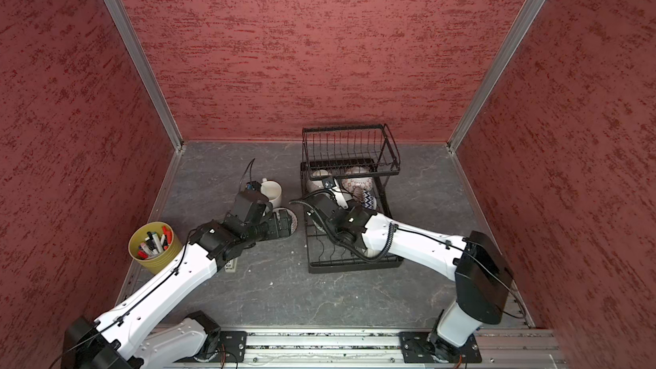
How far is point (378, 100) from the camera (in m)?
1.106
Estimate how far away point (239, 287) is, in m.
0.853
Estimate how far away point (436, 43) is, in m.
0.931
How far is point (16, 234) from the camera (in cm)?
56.6
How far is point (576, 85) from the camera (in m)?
0.717
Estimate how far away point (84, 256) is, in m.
0.740
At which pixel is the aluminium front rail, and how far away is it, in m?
(496, 348), 0.766 m
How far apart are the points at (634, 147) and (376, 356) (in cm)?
73.7
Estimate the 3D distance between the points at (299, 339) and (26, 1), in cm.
98.5
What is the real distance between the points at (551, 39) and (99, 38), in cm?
124.5
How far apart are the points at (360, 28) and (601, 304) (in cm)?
92.5
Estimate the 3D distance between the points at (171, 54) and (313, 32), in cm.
48.5
